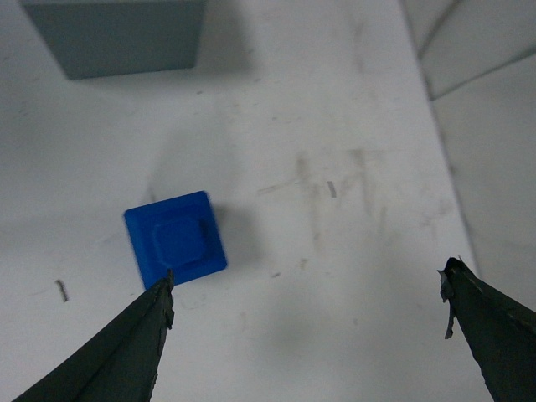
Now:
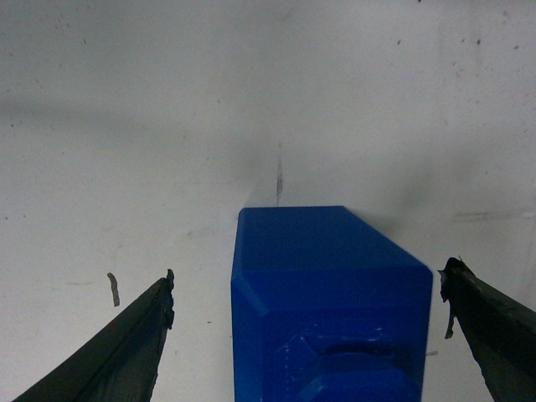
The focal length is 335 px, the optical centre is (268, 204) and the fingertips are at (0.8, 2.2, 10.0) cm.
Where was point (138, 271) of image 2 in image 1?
[77, 274]
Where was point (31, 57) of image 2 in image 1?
out of view
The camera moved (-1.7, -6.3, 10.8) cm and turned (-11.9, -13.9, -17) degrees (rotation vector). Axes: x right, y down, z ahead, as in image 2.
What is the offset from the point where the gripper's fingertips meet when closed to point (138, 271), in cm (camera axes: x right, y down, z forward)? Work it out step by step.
In image 1: (77, 274)
Lens distortion: small
Without the rotation = (77, 274) rotated by (11.9, 13.9, 17) degrees = (172, 159)
Parallax in y = 159 - 271 = -112 px
Pixels from centre = 159 - 204 = -45 px
Depth = (focal length · move down - pixels from centre · move ahead) / parallax = (335 · (-6.3) - (-45) · 10.8) / (-112) = (-2110.5 - (-486)) / (-112) = -1624.5 / (-112) = 14.5 cm
Right of the camera = (x - centre x) · depth / focal length = (138 - 268) · 14.5 / 335 = -5.6 cm
Down from the camera = (y - centre y) · depth / focal length = (271 - 204) · 14.5 / 335 = 2.9 cm
Offset = (right, down, depth) - fingertips = (-5.6, 2.9, 14.5) - (0.8, 2.2, 10.0) = (-6.4, 0.7, 4.5) cm
Between the fingers? no
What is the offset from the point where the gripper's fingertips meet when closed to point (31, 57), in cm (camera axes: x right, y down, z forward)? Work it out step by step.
In image 1: out of view, so can't triangulate
Depth by eye ≈ 12.5 cm
Right of the camera ≈ -9.0 cm
Down from the camera ≈ -5.6 cm
Offset = (right, down, depth) - fingertips = (-9.0, -5.6, 12.5) - (0.8, 2.2, 10.0) = (-9.8, -7.8, 2.5) cm
Between the fingers? no
